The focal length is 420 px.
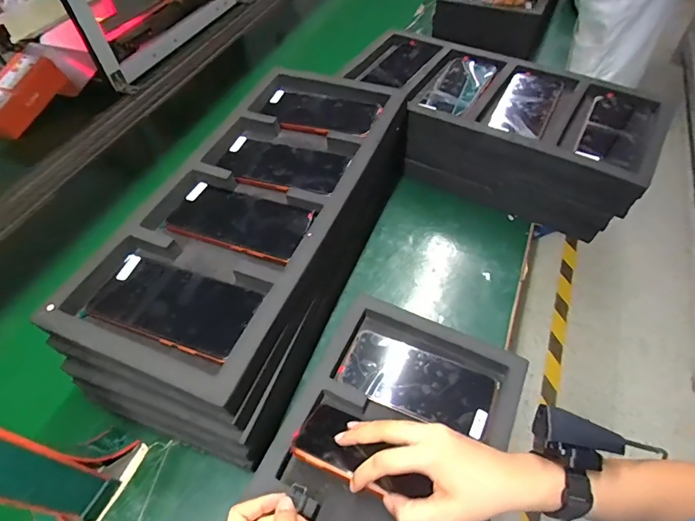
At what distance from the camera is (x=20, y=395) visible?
0.566m

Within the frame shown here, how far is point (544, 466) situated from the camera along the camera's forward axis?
38.3 centimetres

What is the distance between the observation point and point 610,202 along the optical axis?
56.4 cm

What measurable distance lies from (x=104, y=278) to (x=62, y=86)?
2.531 ft

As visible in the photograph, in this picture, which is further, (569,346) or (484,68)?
(569,346)

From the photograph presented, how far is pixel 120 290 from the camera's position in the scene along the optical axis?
428 millimetres

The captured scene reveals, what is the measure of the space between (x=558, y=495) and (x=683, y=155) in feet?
5.853

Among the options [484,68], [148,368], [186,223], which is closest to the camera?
[148,368]

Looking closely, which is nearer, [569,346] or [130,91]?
[130,91]

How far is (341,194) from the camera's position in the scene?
47.8cm

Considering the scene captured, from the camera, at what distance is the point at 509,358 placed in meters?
0.489

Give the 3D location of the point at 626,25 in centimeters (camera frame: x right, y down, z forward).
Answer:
(70.6, -59.6, 106.5)

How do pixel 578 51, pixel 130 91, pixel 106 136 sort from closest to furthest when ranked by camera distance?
pixel 106 136, pixel 130 91, pixel 578 51

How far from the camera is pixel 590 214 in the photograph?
596 mm

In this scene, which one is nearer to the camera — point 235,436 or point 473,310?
point 235,436

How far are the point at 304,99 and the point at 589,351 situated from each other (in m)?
1.231

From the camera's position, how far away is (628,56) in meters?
1.163

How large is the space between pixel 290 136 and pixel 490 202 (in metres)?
0.334

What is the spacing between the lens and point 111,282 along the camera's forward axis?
0.437 metres

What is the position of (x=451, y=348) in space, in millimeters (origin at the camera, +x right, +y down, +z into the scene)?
(127, 107, 513)

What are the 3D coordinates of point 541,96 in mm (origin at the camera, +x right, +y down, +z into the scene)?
(303, -257, 658)

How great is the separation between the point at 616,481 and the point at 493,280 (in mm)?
278

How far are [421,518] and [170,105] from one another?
1.140 metres
